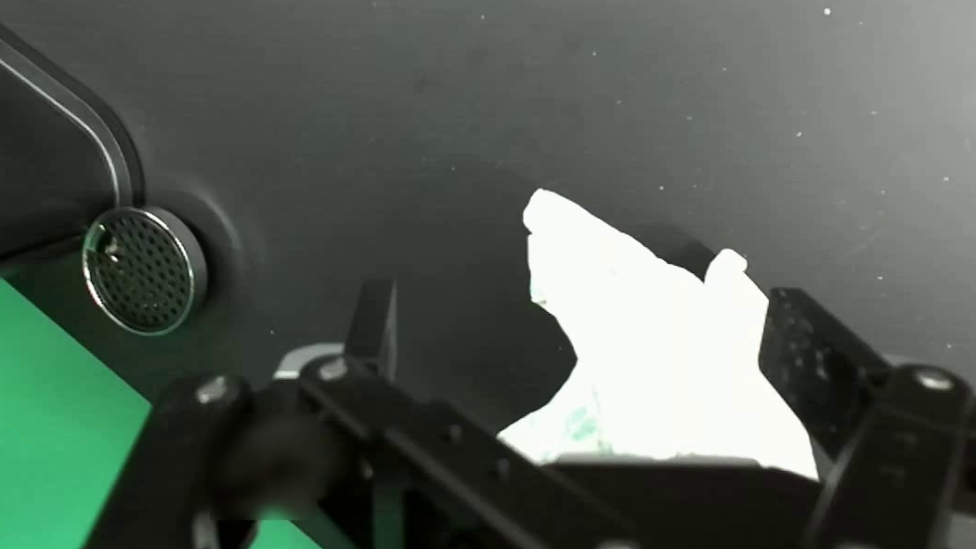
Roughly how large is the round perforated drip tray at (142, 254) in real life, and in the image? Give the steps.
True size ≈ 9.2 cm
Edges: (143, 208), (143, 333)
Apparent size = 333 - 208 = 125 px
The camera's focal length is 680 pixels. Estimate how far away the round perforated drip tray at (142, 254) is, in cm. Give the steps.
Depth = focal length × true size / apparent size = 680 × 9.2 / 125 = 50.0 cm
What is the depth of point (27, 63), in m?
0.48
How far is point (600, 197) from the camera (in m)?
0.39
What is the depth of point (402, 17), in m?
0.40
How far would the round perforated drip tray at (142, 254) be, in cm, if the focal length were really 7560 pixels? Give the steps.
Depth = focal length × true size / apparent size = 7560 × 9.2 / 125 = 556.4 cm
